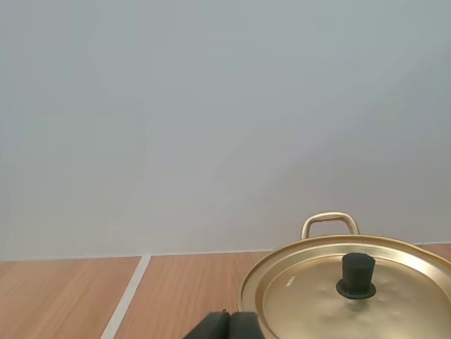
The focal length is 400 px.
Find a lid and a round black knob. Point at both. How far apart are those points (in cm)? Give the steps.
Lid: pixel (355, 306), depth ≈ 26.1 cm
Round black knob: pixel (355, 286), depth ≈ 27.2 cm
Difference across the image ≈ 1.2 cm
Depth difference = 27.2 - 26.1 = 1.1 cm
Total distance = sqrt(difference across the image^2 + depth difference^2) = sqrt(1.2^2 + 1.1^2) = 1.6 cm
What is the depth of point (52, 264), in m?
0.47
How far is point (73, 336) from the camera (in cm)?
35.4
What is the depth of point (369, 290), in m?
0.27
